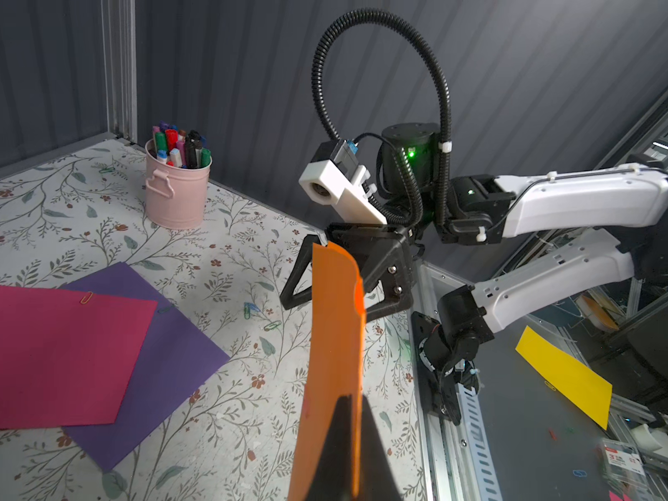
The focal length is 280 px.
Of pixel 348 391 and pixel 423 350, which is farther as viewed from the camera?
pixel 423 350

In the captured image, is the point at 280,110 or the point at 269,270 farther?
the point at 280,110

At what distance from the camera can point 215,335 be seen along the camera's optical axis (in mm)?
405

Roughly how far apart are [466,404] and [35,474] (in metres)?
0.55

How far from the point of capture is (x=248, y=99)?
61.3 centimetres

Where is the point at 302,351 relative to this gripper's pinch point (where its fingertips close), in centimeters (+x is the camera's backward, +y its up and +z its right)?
(-34.2, -9.6, -5.4)

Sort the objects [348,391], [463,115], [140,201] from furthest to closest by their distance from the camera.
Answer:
[463,115] > [140,201] > [348,391]

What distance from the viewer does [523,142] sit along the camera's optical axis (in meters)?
0.58

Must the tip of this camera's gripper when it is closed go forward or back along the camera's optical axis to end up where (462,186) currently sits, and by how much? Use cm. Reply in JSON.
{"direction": "forward", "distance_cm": 23.9}

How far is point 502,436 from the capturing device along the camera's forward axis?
0.46 metres

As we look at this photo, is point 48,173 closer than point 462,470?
No

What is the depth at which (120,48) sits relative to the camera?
582 millimetres

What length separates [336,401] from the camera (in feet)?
0.29

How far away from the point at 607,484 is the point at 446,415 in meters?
0.34

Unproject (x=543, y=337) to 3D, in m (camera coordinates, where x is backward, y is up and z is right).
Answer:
(-0.737, -0.222, 0.575)

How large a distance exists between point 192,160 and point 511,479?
26.79 inches

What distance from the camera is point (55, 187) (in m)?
0.48

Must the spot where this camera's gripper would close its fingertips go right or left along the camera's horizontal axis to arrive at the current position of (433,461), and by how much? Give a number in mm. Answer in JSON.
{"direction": "right", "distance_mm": 137}

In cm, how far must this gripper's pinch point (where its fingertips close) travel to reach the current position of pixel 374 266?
16.1

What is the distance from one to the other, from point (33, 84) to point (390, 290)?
2.136 ft

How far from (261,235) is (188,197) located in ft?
0.50

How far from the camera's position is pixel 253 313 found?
45.2 centimetres

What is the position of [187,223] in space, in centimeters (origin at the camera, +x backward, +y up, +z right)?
(-51.7, 4.6, -25.9)

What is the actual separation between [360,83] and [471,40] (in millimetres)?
212

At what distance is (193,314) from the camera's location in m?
0.41

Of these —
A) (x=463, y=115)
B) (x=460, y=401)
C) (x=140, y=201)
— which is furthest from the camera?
(x=463, y=115)

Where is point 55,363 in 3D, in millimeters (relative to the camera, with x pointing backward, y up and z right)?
(-316, -113, -295)
